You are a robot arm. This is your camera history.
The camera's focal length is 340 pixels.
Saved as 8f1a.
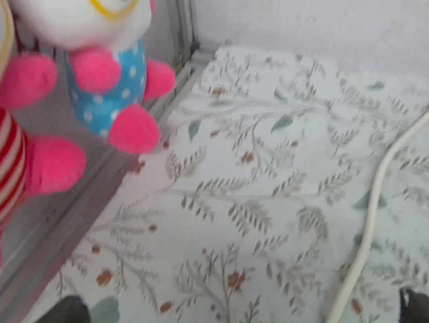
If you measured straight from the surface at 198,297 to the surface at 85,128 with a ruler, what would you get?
6.6 inches
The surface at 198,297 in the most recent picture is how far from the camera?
9.8 inches
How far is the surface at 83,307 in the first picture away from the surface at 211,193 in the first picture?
8.2 inches
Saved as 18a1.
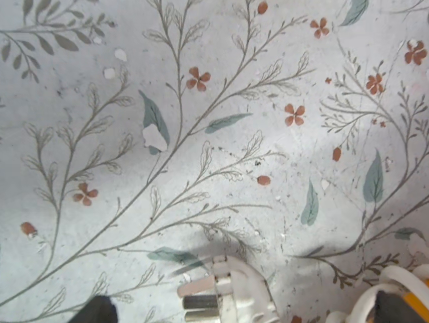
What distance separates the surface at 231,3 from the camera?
7.7 inches
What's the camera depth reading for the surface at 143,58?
7.7 inches
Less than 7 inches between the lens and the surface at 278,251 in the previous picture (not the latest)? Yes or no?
no
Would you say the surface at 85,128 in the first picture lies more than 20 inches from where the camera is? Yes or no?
no
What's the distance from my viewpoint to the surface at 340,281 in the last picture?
8.3 inches
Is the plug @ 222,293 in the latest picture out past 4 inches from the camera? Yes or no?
yes
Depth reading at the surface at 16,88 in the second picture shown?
7.6 inches
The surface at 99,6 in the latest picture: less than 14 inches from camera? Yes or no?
yes
